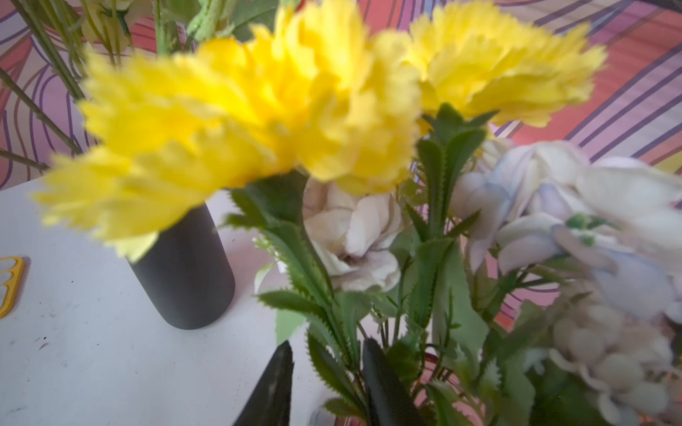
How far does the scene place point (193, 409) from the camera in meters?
0.272

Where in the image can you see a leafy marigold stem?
[317,281]

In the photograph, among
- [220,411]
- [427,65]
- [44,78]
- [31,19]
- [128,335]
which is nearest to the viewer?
[427,65]

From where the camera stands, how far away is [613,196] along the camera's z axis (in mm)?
82

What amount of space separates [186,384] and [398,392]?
1.075 feet

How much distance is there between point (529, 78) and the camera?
77mm

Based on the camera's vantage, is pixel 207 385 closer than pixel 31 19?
No

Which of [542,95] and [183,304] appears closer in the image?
[542,95]

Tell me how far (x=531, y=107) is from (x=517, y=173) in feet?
0.065

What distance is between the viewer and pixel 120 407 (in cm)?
25.9

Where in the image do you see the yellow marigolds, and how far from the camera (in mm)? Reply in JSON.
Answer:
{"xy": [252, 117], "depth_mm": 53}

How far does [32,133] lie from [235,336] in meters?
0.531

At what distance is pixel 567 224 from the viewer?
82 millimetres

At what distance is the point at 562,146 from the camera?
0.090m

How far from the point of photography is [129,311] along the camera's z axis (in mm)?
318

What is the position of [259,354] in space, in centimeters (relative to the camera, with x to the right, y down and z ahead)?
(-10.8, 17.3, 32.0)

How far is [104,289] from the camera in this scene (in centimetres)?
32.7

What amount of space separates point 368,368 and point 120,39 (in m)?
0.271

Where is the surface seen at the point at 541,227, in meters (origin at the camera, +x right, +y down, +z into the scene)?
(0.065, 0.005, 0.085)
